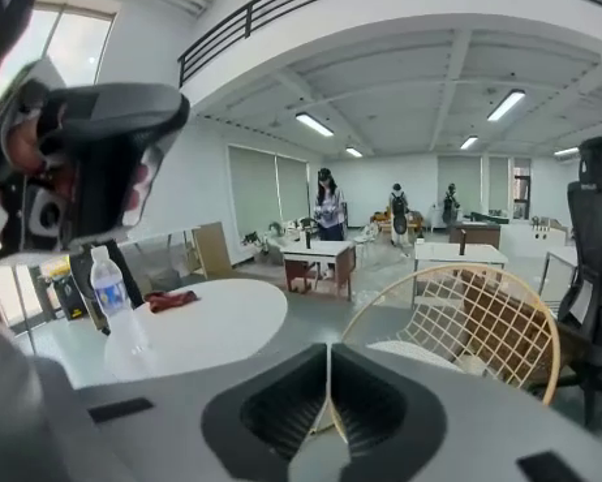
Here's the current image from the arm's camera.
The point at (x=345, y=63) appears at a camera distance of 1.89 meters.
The point at (x=240, y=261) appears at a camera distance of 4.14 meters.
The point at (x=293, y=216) appears at a camera distance of 5.90 meters.
